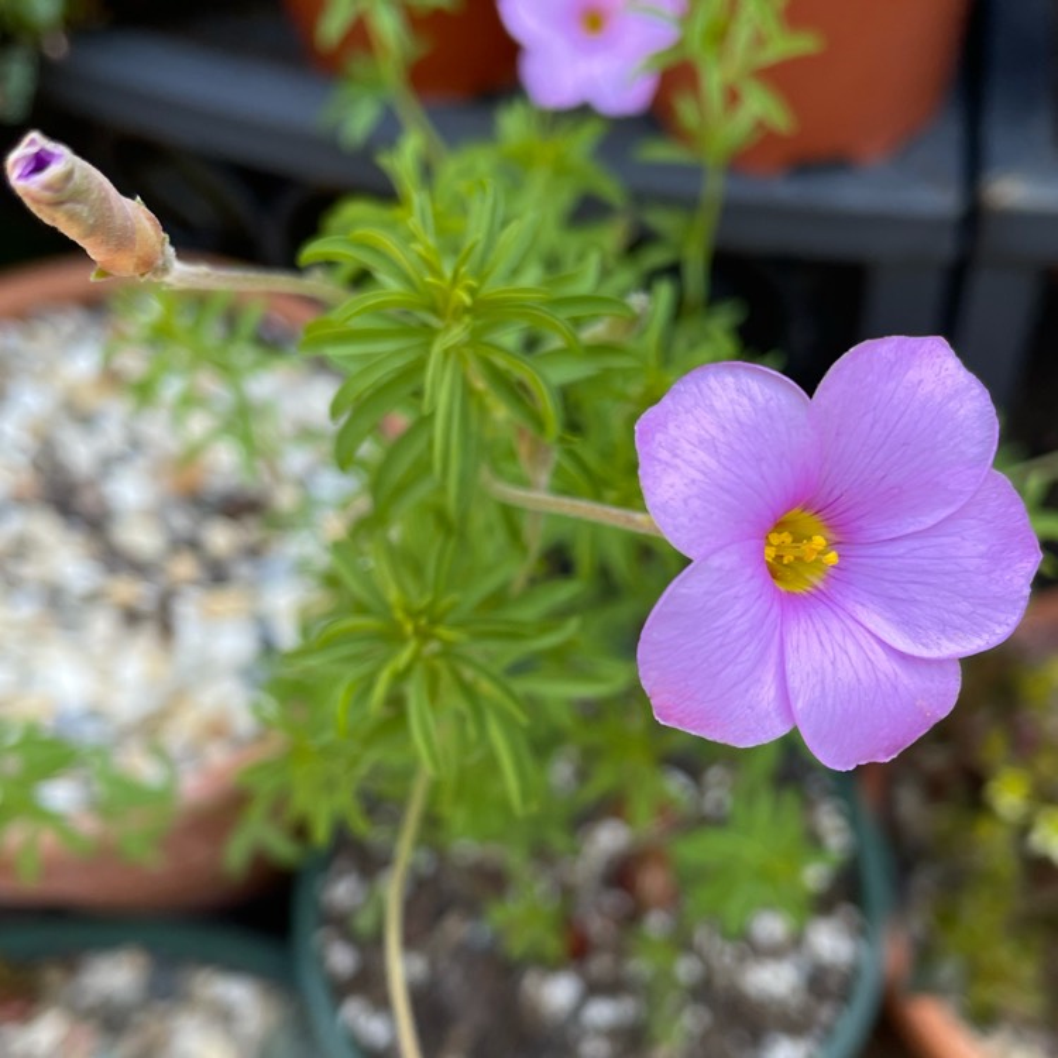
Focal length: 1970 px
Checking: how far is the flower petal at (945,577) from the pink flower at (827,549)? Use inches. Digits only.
0.5

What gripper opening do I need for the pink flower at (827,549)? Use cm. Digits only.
3.8

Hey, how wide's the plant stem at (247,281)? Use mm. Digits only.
2

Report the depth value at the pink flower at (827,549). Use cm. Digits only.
19.6

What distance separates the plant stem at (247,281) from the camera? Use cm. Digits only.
19.0

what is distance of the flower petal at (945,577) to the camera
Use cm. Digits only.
18.7

